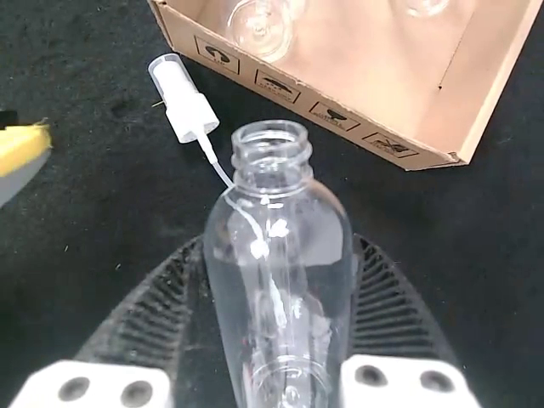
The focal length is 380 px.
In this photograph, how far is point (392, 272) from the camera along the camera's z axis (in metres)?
0.109

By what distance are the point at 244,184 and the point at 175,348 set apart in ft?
0.154

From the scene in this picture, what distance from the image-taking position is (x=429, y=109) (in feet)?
0.737

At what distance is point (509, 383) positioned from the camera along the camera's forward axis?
0.748 ft

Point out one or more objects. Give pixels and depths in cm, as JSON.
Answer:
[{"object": "uncapped bottle", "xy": [275, 220], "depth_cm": 10.9}]

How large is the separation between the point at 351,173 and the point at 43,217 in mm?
172

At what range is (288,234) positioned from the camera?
0.356ft

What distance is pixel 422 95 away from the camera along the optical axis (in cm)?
22.6

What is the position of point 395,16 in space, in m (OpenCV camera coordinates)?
(0.075, -0.107, 0.227)

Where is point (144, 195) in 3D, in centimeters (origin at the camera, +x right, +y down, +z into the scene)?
(-6.8, -0.3, 21.4)

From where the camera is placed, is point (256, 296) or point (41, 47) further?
point (41, 47)

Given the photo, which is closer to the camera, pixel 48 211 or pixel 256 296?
pixel 256 296

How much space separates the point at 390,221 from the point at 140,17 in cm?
18.3

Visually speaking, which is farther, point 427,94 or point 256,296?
point 427,94

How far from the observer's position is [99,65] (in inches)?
8.42

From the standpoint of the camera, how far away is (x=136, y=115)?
0.704 feet

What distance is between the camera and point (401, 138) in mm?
176

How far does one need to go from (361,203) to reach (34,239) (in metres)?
0.182
